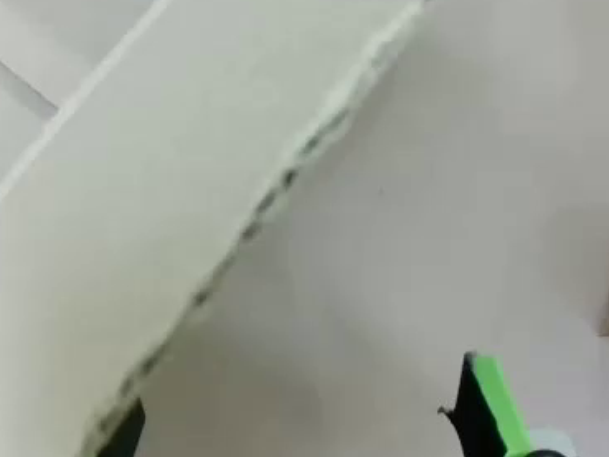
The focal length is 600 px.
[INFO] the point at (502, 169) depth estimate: 0.273 m
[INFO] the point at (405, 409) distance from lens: 0.256 m
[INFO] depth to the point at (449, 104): 0.274 m
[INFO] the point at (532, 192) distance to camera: 0.274 m
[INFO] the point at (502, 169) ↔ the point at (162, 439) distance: 0.197 m
